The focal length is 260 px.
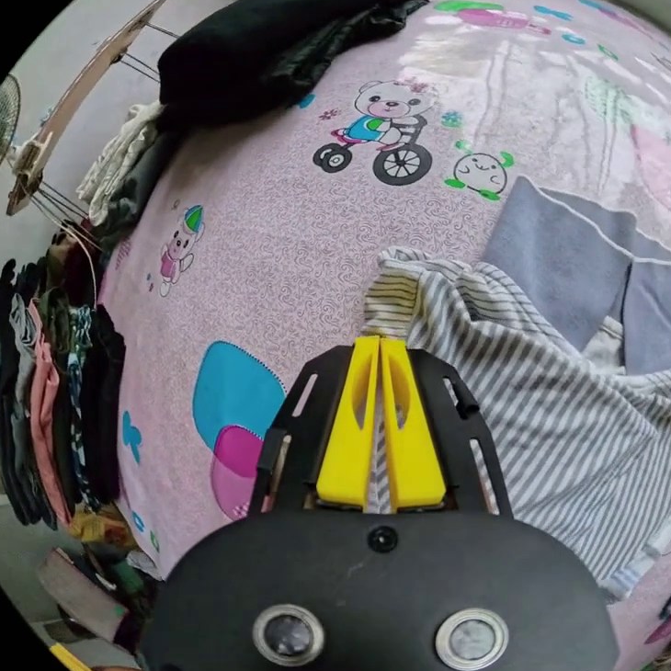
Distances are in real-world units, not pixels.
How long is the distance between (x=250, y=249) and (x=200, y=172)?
0.244 m

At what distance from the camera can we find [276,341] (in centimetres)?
23.9

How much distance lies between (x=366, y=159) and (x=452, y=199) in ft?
0.327

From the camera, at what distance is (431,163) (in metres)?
0.190

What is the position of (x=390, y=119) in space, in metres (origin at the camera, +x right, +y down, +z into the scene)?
(0.049, -0.231, 0.214)

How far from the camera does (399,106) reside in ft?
0.695

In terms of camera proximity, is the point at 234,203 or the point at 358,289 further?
the point at 234,203

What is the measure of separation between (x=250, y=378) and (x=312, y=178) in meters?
0.212

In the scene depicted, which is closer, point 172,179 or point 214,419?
point 214,419

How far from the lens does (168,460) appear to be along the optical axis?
0.311 m

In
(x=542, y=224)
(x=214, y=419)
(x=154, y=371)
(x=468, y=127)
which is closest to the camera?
(x=542, y=224)

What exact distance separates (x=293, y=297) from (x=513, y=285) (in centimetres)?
18.0

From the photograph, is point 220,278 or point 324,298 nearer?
point 324,298

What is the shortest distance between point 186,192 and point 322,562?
505mm

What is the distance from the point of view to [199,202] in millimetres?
339

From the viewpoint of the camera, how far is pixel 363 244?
0.692 feet

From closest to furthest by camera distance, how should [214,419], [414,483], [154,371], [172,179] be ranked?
[414,483]
[214,419]
[154,371]
[172,179]

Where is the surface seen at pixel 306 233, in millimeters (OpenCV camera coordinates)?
(-30, -98, 238)

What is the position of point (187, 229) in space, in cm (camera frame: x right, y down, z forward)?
(-22.5, -15.5, 34.0)

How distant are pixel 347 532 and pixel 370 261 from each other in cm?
19.3

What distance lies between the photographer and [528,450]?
120 millimetres

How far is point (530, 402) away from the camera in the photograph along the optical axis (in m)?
0.123

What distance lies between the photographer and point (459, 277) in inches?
5.93
